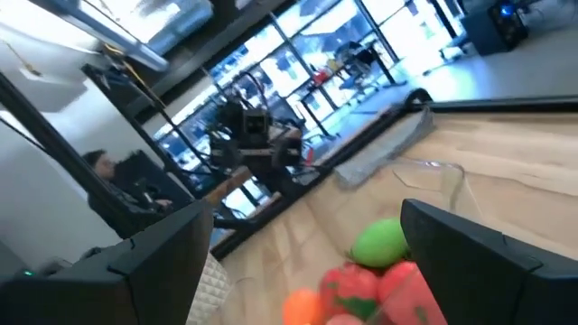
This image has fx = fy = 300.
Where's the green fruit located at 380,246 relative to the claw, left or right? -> Right.
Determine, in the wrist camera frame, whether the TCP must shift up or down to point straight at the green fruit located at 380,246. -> Down.
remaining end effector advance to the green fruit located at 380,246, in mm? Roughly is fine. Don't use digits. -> One hundred sixty-three millimetres.
